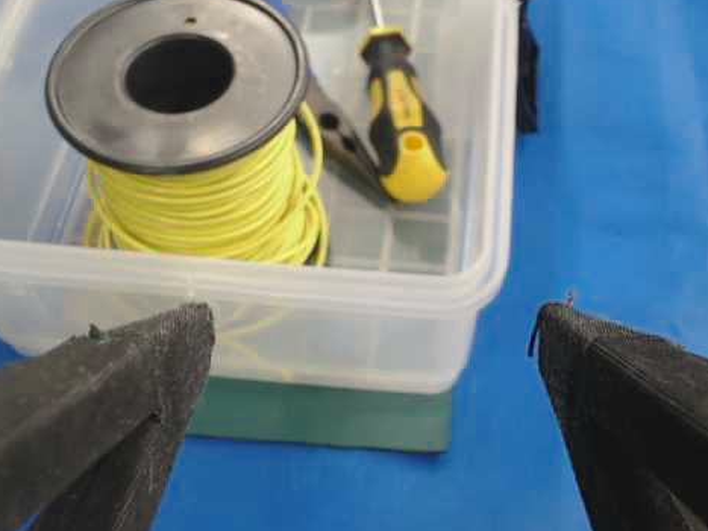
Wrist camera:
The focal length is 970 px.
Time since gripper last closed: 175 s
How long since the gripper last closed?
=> The gripper last closed 175 s ago.
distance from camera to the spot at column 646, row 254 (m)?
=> 0.365
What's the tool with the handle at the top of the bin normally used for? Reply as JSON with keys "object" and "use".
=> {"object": "screwdriver", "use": "turning screws"}
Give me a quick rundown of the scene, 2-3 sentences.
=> A clear plastic bin holds a spool of yellow wire, a yellow and black screwdriver and what looks like another hand tool. It sits over a flat green piece on a blue surface. Two dark gripper fingers reach in from the lower left and right.
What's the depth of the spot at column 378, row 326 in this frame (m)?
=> 0.286
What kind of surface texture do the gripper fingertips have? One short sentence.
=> The fingertips have a fine ribbed, fabric-like texture.
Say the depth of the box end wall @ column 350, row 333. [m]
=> 0.292
